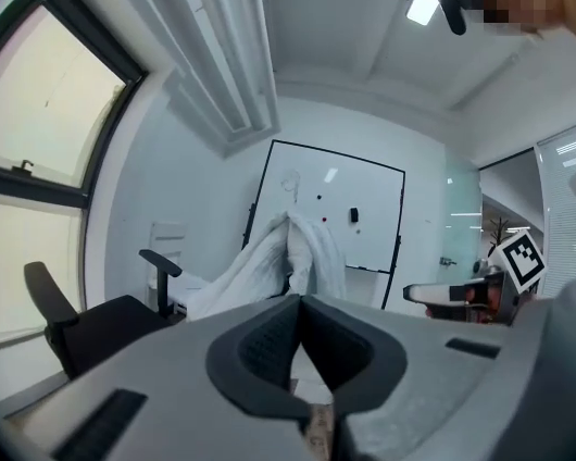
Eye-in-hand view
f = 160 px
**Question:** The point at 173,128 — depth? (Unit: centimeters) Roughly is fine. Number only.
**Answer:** 88

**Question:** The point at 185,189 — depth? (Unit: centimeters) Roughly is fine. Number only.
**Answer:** 119

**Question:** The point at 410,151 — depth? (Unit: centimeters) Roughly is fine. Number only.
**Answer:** 151

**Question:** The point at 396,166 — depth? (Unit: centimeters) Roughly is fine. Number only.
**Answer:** 152

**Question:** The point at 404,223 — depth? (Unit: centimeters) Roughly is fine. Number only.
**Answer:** 151

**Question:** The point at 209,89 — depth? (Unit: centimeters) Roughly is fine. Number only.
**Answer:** 102

